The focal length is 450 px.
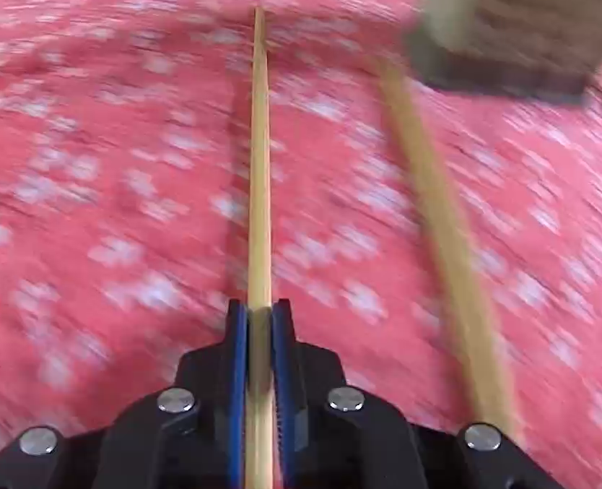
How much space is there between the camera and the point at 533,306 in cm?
14.9

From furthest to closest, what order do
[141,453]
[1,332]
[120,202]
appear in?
[120,202]
[1,332]
[141,453]

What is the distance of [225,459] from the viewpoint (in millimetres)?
70

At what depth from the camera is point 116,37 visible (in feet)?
0.663

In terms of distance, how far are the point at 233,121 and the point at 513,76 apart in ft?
0.514

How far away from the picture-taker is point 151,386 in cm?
11.6

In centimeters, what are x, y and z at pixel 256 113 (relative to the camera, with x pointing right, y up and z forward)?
(-1.8, 5.3, 17.5)

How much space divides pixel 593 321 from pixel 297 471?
0.141m

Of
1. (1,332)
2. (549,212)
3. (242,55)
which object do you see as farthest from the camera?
(242,55)

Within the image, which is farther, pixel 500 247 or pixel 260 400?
pixel 500 247

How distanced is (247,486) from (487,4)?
0.702 feet

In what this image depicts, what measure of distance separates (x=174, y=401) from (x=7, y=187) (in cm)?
12.0

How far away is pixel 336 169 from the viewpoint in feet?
0.560

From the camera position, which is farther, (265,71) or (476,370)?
(265,71)

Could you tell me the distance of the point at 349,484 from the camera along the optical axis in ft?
0.236

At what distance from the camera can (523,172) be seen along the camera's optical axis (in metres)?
0.187

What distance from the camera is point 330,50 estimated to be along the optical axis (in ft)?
0.711

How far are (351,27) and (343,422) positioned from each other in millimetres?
224

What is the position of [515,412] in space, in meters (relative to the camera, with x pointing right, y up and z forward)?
(0.071, -0.056, 0.126)

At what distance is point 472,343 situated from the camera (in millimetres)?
135

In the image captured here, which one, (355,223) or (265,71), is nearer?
(355,223)

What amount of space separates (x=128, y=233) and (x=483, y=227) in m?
0.133

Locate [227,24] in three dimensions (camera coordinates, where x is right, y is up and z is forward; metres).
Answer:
(-0.039, 0.120, 0.219)
